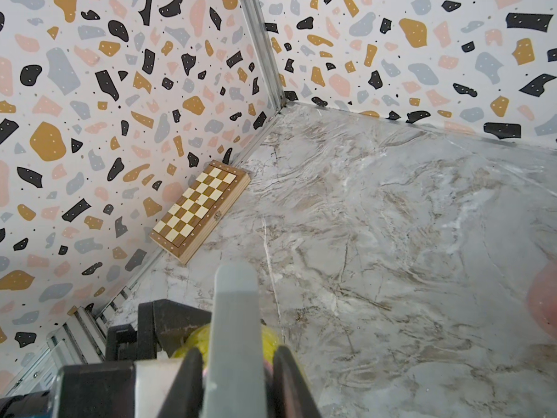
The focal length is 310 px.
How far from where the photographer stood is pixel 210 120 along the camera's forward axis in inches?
30.08

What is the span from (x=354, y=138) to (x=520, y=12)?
0.33 meters

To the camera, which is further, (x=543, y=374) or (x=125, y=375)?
(x=543, y=374)

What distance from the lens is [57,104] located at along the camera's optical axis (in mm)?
493

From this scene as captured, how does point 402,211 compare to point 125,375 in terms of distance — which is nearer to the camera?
point 125,375

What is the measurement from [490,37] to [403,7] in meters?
0.15

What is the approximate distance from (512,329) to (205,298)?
0.46 m

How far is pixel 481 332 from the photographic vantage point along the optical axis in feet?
1.51

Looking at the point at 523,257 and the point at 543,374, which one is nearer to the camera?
the point at 543,374

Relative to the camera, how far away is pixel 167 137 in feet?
2.25

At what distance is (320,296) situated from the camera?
1.762ft

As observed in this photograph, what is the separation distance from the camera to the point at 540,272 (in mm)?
465

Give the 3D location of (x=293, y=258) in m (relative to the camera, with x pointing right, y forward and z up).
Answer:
(0.023, 0.591, -0.084)

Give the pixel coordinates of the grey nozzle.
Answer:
[233, 295]

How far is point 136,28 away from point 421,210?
0.62 metres

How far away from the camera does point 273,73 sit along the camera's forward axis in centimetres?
85.0

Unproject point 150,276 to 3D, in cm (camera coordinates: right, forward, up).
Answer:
(-28.2, 65.0, -13.7)

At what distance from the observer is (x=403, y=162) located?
2.154ft
